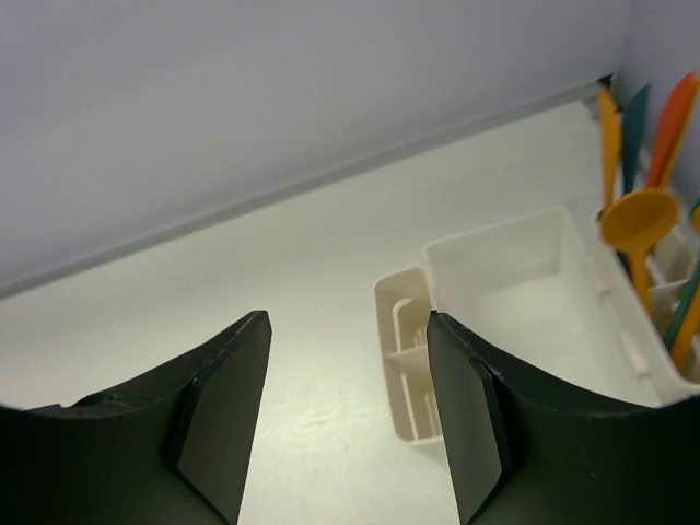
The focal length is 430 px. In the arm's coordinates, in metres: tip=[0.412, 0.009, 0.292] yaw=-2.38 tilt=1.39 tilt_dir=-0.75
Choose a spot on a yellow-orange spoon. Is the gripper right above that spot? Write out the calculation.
Yellow-orange spoon: at (642, 218)
Where the gripper would land: (453, 438)
Gap right in the picture ≈ 0.138 m
Gap up in the picture ≈ 0.085 m
Picture right, in the arm's axes = (cos(yaw), sin(yaw)) = (cos(-2.38), sin(-2.38)) = (-0.724, -0.690)
Picture up, in the arm's axes = (-sin(yaw), cos(yaw)) = (0.690, -0.724)
Move = gap right · picture right + gap up · picture up = 0.138 · (-0.724, -0.690) + 0.085 · (0.690, -0.724) = (-0.041, -0.157) m
Target = tip + move = (0.412, 0.009) + (-0.041, -0.157) = (0.371, -0.148) m
Length of the move = √((-0.041)² + (-0.157)²) = 0.162 m
Lined up (within 0.02 m)? 0.162 ≥ 0.02, so no
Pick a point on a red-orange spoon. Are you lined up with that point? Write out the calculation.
Red-orange spoon: at (674, 117)
Where the gripper would land: (453, 438)
Gap right in the picture ≈ 0.174 m
Gap up in the picture ≈ 0.149 m
Picture right, in the arm's axes = (cos(yaw), sin(yaw)) = (cos(-2.38), sin(-2.38)) = (-0.724, -0.690)
Picture up, in the arm's axes = (-sin(yaw), cos(yaw)) = (0.690, -0.724)
Move = gap right · picture right + gap up · picture up = 0.174 · (-0.724, -0.690) + 0.149 · (0.690, -0.724) = (-0.023, -0.228) m
Target = tip + move = (0.412, 0.009) + (-0.023, -0.228) = (0.389, -0.219) m
Length of the move = √((-0.023)² + (-0.228)²) = 0.229 m
Lined up (within 0.02 m)? 0.229 ≥ 0.02, so no
